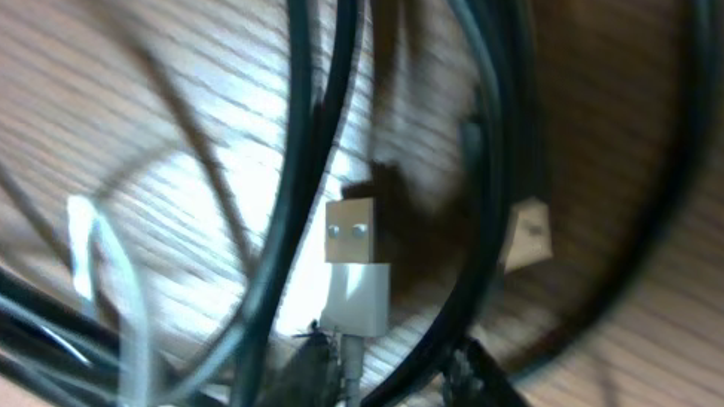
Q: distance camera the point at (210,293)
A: 4.7in
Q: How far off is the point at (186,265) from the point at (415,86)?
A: 2.7in
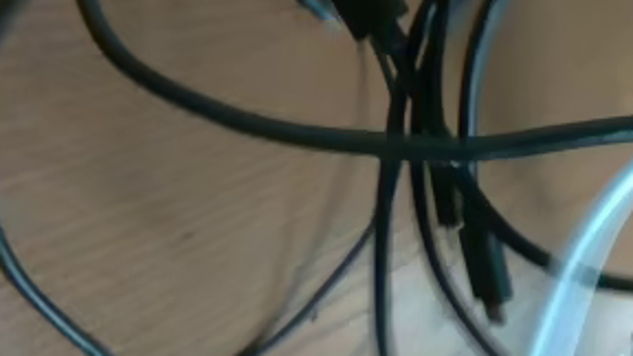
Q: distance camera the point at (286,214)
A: 12.4in
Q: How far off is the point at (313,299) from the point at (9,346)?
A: 5.4in
